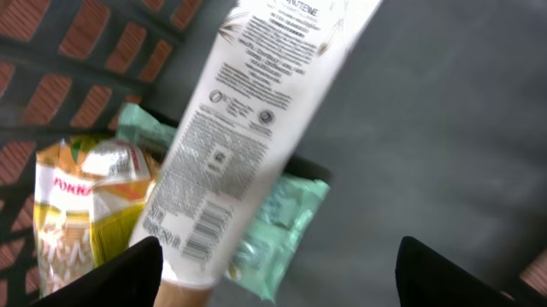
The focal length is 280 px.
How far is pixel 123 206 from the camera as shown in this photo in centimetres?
13.8

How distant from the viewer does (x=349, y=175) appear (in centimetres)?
17.1

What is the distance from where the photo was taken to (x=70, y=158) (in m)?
0.129

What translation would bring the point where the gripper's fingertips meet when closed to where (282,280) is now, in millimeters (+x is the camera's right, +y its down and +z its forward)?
(6, 51, 89)

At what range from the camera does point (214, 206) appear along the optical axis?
12.5 cm

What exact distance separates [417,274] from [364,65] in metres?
0.126

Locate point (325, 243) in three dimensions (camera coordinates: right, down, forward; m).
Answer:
(0.032, 0.057, 0.177)

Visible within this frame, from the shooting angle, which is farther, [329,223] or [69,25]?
[329,223]

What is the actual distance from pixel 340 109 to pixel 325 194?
0.176 feet

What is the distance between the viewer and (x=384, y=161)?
16.7 cm

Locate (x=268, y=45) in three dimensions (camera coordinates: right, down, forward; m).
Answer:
(-0.003, -0.054, 0.136)

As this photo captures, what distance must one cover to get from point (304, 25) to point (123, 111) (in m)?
0.114

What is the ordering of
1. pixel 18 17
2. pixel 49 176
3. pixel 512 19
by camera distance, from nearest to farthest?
pixel 18 17 < pixel 49 176 < pixel 512 19

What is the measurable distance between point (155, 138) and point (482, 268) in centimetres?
20.7

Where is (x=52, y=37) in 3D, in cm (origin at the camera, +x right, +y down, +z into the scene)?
(-8.8, -4.6, 10.8)

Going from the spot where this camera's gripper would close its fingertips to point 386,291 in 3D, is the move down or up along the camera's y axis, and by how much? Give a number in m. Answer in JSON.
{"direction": "down", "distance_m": 0.052}

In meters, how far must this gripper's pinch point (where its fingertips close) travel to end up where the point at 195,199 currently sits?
0.047

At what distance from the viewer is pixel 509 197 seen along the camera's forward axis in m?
0.157

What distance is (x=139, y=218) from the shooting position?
12.7cm

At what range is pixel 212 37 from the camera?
6.87 inches

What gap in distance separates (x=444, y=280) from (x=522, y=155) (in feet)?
0.447

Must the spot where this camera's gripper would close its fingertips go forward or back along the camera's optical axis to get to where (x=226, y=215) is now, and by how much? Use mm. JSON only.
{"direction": "forward", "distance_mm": 31}

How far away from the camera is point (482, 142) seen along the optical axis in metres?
0.157

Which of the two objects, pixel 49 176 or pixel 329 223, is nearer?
pixel 49 176

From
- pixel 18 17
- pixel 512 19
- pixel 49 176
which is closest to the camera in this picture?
pixel 18 17

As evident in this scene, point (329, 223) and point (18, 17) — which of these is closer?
point (18, 17)
